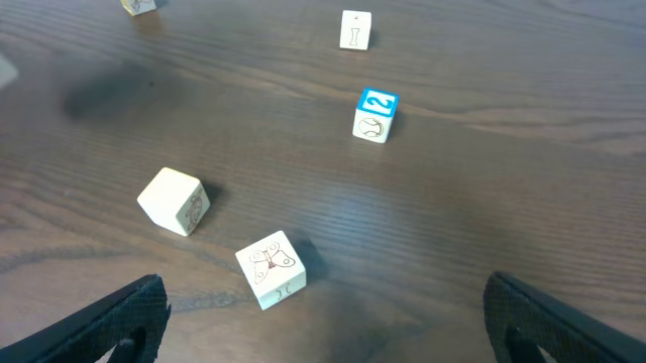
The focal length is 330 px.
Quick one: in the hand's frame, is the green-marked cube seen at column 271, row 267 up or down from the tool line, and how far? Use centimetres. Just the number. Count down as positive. 4.9
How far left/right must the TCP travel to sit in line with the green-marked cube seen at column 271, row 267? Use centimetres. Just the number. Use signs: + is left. 2.8
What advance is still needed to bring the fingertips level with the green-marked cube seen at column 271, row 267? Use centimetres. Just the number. 7.4
